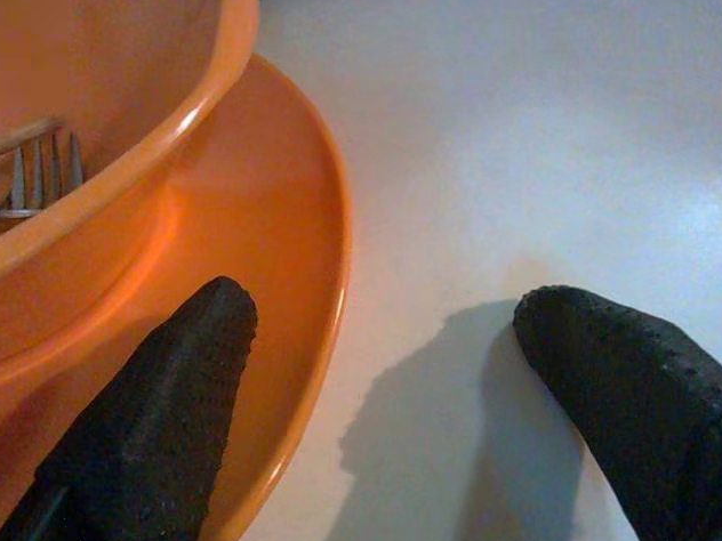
Tell me the depth offset from the point at 265,462 to the point at 438,184. (Unit: cm) Use a full sentence. Answer: The extra depth of the point at 438,184 over the point at 265,462 is 6.2 cm.
Tell me the depth offset from the point at 467,299 to the point at 690,70. (Unit: cm) Use a full sentence. Answer: The extra depth of the point at 690,70 over the point at 467,299 is 5.3 cm.
Tell me the depth offset from the point at 232,498 to the point at 72,392. (Unit: cm) Use a full sentence. Answer: The extra depth of the point at 72,392 over the point at 232,498 is 2.6 cm.
What's the 3D distance the point at 232,498 to the point at 690,70, in cm? Use a full sentence. Answer: Between the point at 232,498 and the point at 690,70, the distance is 20.3 cm.
What's the depth of the point at 497,337 in this frame, in cm? Use a full sentence. Answer: From where the picture was taken, the point at 497,337 is about 10.8 cm away.
distance from the point at 438,184 to the point at 72,392, in cm? Use a full sentence. Answer: In the real scene, the point at 438,184 and the point at 72,392 are separated by 11.1 cm, point to point.
